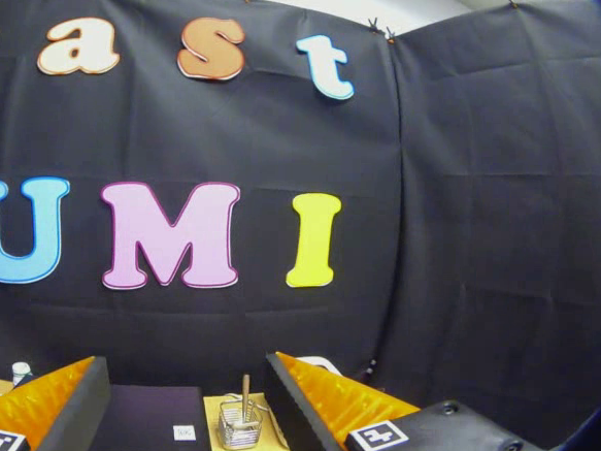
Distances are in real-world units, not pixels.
the spot at (x=386, y=11) ↔ the spot at (x=241, y=79) distance: 100 cm.
Euclidean distance the spot at (x=294, y=261) to the spot at (x=253, y=301): 18 cm.
lens-to-spot at (x=406, y=235) distance: 117 cm.
depth reading for the spot at (x=288, y=201): 99 cm.
range to the spot at (x=294, y=261): 99 cm.
farther object (the spot at (x=386, y=11) | the spot at (x=241, y=79)): The spot at (x=386, y=11).
